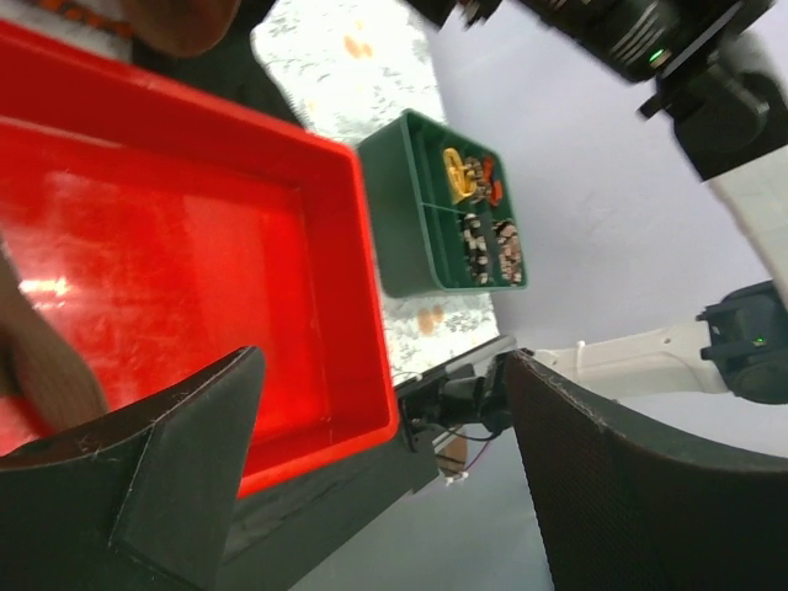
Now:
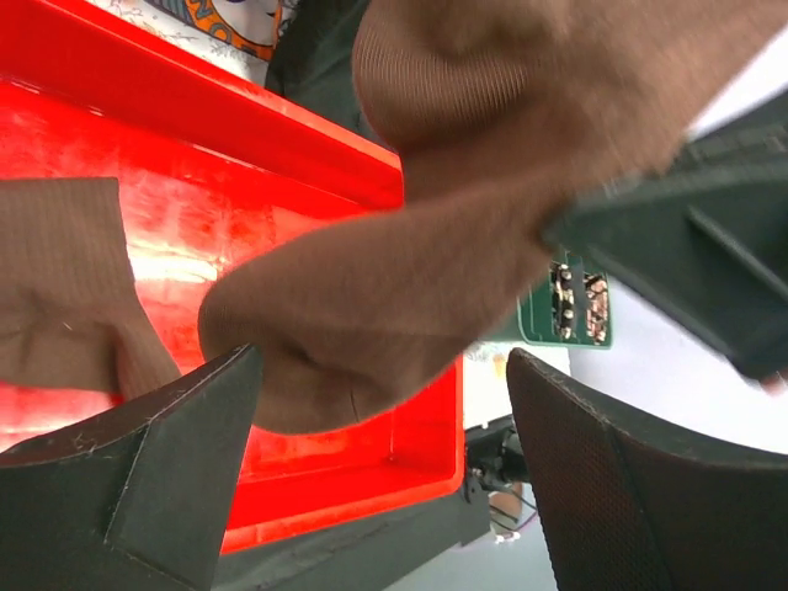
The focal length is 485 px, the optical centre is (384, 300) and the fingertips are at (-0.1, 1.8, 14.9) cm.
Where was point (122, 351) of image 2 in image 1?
[16, 349]
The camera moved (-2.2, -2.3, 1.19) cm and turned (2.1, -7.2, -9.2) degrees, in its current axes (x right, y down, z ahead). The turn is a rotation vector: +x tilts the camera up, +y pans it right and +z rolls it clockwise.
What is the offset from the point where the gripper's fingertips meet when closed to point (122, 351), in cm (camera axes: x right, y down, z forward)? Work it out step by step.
In image 1: (16, 349)
Lens distortion: small
With the camera's turn undone = (16, 349) rotated by (-2.1, 7.2, 9.2) degrees = (99, 312)
Disparity in y = 312 - 351 = -39 px
Pixels from centre = 312 - 300 = 12 px
Depth = (focal length * move down - pixels from centre * move ahead) / disparity = (485 * (-2.3) - 12 * 1.19) / (-39) = (-1115.5 - 14.28) / (-39) = -1129.78 / (-39) = 29.0 cm
Right of the camera = (x - centre x) * depth / focal length = (122 - 384) * 29.0 / 485 = -15.7 cm
Down from the camera = (y - centre y) * depth / focal length = (351 - 300) * 29.0 / 485 = 3.0 cm
Offset = (right, down, depth) - fingertips = (-15.7, 3.0, 29.0) - (-0.1, 1.8, 14.9) = (-15.6, 1.2, 14.1) cm
Would the fingertips close on that exact spot? no
